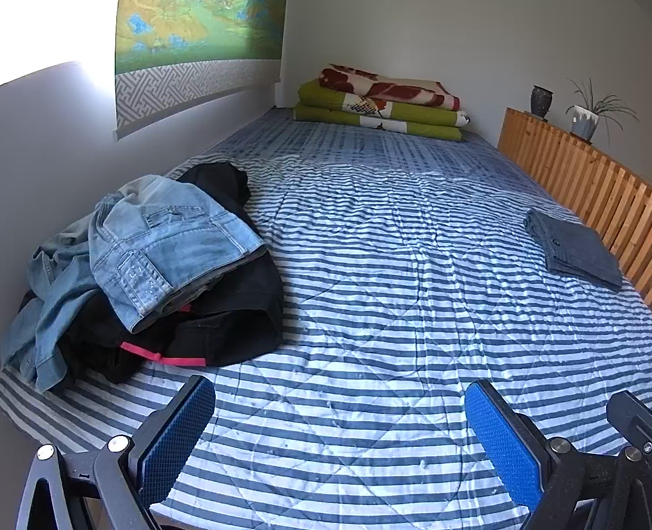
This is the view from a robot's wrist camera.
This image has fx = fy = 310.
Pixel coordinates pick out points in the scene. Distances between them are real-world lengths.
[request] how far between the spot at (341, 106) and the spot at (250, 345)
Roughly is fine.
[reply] 1.40 m.
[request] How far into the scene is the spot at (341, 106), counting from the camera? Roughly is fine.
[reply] 1.42 m.
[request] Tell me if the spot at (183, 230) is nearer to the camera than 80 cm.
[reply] Yes.
